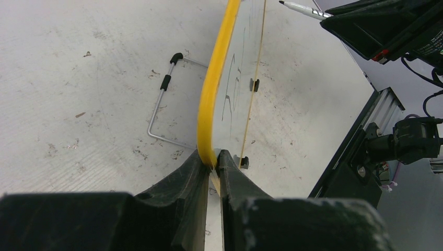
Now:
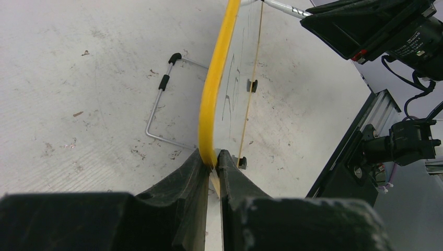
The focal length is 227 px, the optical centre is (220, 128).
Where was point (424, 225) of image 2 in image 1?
[429, 224]
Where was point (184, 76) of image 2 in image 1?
[185, 76]
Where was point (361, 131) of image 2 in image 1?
[364, 130]
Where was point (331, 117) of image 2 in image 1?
[334, 116]
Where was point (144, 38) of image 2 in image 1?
[145, 39]
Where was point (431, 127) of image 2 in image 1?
[437, 125]
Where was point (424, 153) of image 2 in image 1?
[428, 151]
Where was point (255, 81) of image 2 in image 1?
[257, 80]
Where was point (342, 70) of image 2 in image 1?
[345, 68]
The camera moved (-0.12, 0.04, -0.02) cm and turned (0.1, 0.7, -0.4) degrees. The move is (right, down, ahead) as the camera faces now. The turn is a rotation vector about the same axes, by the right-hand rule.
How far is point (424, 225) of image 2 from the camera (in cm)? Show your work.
Same point in image 1: (429, 224)
Lens distortion: small
Corrected for the turn = (429, 224) rotated by (-0.1, -0.7, 0.4) degrees = (423, 225)
Disparity in x = 423 - 424 = -1 px, too small to triangulate
Depth by eye ≈ 62.7 cm
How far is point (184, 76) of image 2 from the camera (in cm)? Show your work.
Same point in image 1: (185, 76)
Lens distortion: small
Corrected for the turn = (185, 76) rotated by (-0.1, -0.7, 0.4) degrees = (183, 76)
Disparity in x = 183 - 184 = -1 px, too small to triangulate
Depth by eye ≈ 38.6 cm
